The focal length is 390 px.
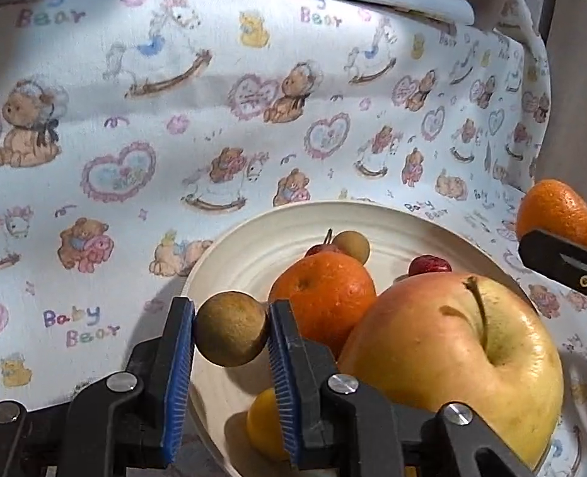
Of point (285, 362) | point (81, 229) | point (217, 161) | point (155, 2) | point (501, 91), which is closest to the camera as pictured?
point (285, 362)

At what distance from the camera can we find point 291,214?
8.80 inches

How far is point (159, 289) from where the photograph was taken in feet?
0.638

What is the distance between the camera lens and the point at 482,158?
0.370m

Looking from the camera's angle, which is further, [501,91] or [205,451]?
[501,91]

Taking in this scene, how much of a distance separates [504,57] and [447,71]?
0.123m

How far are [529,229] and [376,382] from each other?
113mm

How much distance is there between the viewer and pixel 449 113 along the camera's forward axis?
323 millimetres

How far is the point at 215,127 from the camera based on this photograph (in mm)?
178

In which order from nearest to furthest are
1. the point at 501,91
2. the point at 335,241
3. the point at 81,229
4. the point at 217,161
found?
the point at 81,229 < the point at 217,161 < the point at 335,241 < the point at 501,91

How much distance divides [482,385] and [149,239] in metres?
0.172

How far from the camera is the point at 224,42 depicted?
0.152m

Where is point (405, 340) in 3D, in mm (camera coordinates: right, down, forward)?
(32, 28, 102)

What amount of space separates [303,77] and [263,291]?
0.113 meters

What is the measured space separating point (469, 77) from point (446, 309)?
0.939 ft

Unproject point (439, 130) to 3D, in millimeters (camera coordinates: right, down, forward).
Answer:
(135, -94, 324)

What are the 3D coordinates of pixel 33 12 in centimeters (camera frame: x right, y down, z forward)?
(-9.4, -8.5, 10.2)

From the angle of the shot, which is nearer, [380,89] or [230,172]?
[230,172]

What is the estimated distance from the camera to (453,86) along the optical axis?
29.8 cm

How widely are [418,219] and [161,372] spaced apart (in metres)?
0.201

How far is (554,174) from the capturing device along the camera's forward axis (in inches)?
15.37

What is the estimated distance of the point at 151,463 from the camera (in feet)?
0.207

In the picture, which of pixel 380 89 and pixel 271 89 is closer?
pixel 271 89
